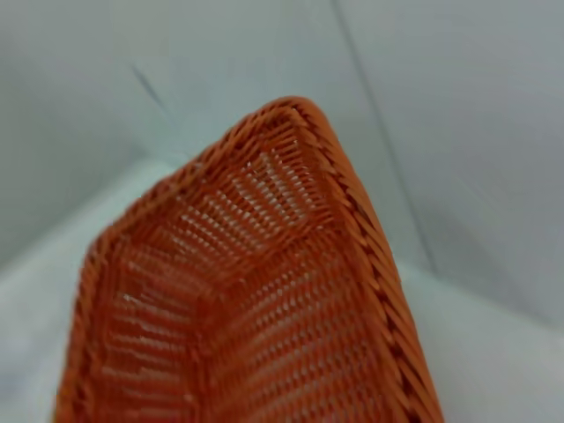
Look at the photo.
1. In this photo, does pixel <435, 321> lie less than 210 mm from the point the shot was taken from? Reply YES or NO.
NO
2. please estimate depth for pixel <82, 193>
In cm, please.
approx. 81.7 cm
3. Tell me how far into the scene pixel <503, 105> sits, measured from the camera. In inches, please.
approx. 10.2 in
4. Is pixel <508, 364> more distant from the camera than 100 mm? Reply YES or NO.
YES
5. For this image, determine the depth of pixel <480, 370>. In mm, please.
approx. 368 mm
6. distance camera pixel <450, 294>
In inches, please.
approx. 16.4 in
